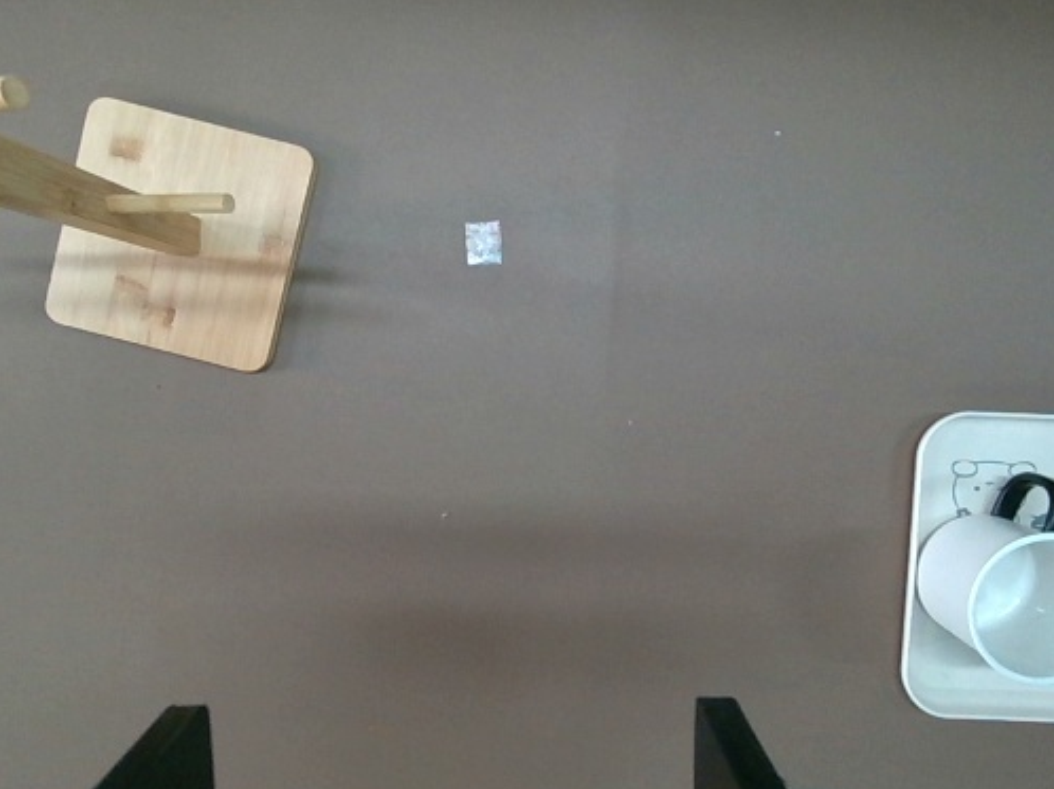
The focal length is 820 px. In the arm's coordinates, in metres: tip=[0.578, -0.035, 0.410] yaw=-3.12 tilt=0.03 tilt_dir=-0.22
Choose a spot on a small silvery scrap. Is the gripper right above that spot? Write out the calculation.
Small silvery scrap: pixel (483, 244)
Where the gripper would land: (512, 451)
Gap right in the image ≈ -0.018 m
Gap up in the image ≈ 0.145 m
Image right, in the arm's axes = (cos(yaw), sin(yaw)) = (cos(-3.12), sin(-3.12)) = (-1.000, -0.022)
Image up, in the arm's axes = (-sin(yaw), cos(yaw)) = (0.022, -1.000)
Move = gap right · image right + gap up · image up = -0.018 · (-1.000, -0.022) + 0.145 · (0.022, -1.000) = (0.021, -0.145) m
Target = tip + move = (0.578, -0.035) + (0.021, -0.145) = (0.599, -0.180) m
Length of the move = √(0.021² + (-0.145)²) = 0.147 m
Lined up (within 0.02 m)? 0.147 ≥ 0.02, so no
